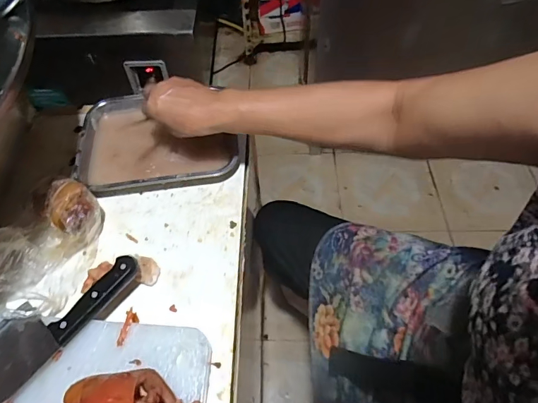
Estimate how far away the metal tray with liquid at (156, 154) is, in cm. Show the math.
Edges: (75, 158), (238, 137)
Actual span: about 25.2 cm
Apparent span = sqrt((238 - 75)^2 + (158 - 137)^2) = 164 px
Focal length: about 390 px
Depth = focal length * actual span / apparent span = 390 * 25.2 / 164 = 59.9 cm
